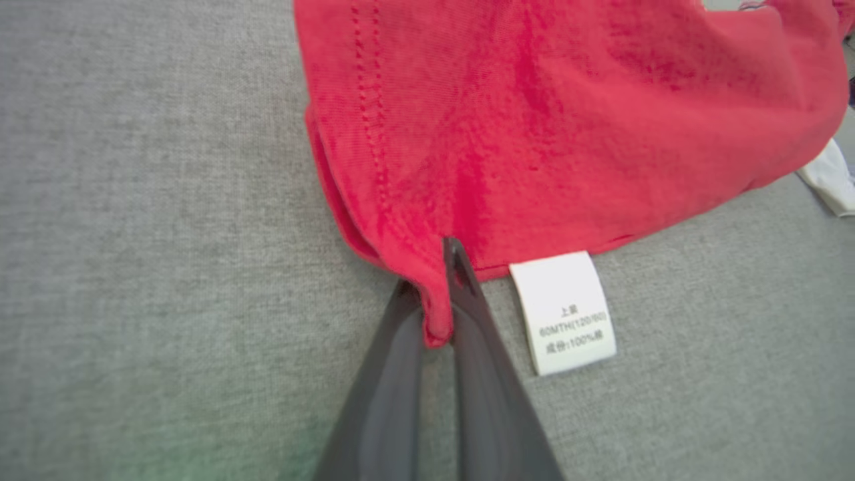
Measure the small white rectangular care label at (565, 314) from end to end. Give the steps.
True span ≈ 3.2 cm
Edge pixels: (551, 257), (578, 366)
Span in pixels = √((578 - 551)² + (366 - 257)²) = 112 px
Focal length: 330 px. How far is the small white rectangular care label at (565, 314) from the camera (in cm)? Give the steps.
Depth = focal length · true span / span in pixels = 330 · 3.2 / 112 = 9.4 cm
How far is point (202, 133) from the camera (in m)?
0.09
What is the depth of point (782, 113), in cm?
13.1
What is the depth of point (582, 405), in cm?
8.9
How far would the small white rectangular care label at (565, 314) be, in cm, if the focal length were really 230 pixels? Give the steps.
Depth = focal length · true span / span in pixels = 230 · 3.2 / 112 = 6.6 cm
